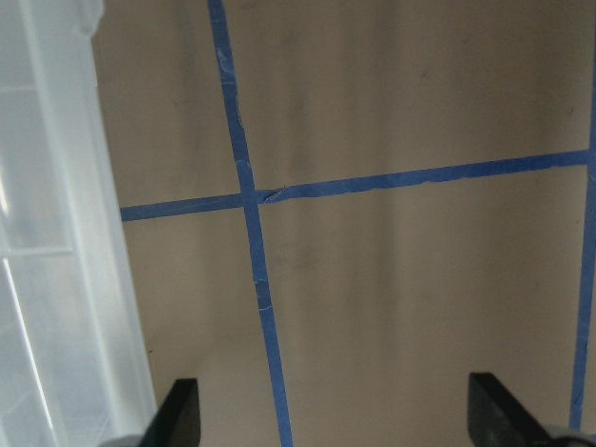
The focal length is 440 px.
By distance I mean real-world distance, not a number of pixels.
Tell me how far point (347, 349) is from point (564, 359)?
171 millimetres

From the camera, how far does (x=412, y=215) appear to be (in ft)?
1.020

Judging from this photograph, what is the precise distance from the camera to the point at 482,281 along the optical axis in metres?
0.326

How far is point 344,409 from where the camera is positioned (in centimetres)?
35.6

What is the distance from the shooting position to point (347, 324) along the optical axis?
1.097 feet

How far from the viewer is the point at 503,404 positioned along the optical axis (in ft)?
0.401

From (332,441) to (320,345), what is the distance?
9.2cm

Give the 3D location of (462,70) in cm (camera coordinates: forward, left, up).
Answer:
(28.4, -10.5, 9.8)

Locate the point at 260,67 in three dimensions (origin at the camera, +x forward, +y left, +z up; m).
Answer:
(0.281, 0.024, 0.099)

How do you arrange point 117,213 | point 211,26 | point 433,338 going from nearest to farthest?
1. point 211,26
2. point 117,213
3. point 433,338

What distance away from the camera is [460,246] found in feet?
1.043

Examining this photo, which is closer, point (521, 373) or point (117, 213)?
point (117, 213)

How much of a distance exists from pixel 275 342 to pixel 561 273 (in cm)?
21.8

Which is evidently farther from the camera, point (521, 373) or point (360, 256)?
point (521, 373)

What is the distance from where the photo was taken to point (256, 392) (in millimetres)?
351

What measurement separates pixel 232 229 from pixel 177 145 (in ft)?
0.221

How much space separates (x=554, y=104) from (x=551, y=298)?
14.2cm

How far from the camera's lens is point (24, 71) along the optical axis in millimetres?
273

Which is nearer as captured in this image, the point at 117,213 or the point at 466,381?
the point at 117,213

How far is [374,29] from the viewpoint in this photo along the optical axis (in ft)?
0.905

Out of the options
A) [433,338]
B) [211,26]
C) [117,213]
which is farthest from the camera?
[433,338]

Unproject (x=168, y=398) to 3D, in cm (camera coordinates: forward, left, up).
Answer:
(13.0, 3.8, -5.2)

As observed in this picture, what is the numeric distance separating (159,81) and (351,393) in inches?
10.62
